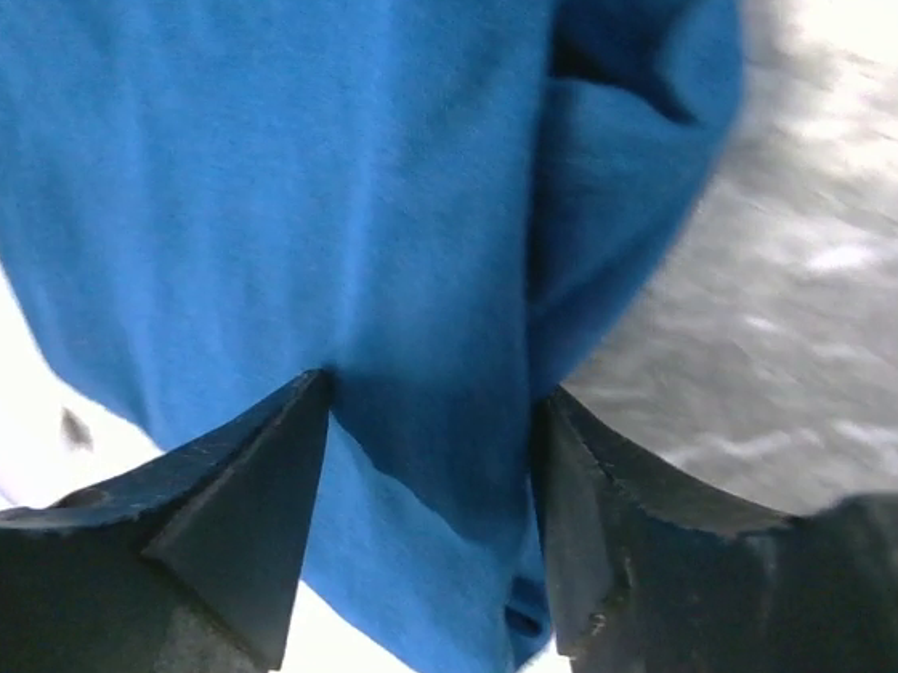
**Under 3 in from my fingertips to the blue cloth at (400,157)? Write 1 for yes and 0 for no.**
1

